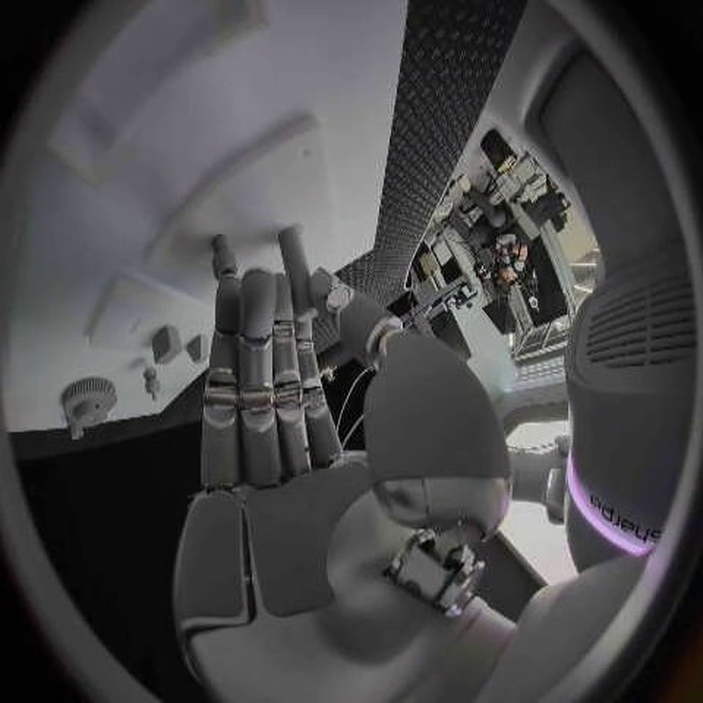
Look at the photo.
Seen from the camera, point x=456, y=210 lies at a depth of 2.12 m.
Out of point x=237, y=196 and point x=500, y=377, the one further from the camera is point x=500, y=377.
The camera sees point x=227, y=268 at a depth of 0.09 m.
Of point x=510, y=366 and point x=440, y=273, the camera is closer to point x=440, y=273.
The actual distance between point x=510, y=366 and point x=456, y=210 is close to 2.78 m.
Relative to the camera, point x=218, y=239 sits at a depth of 0.09 m.
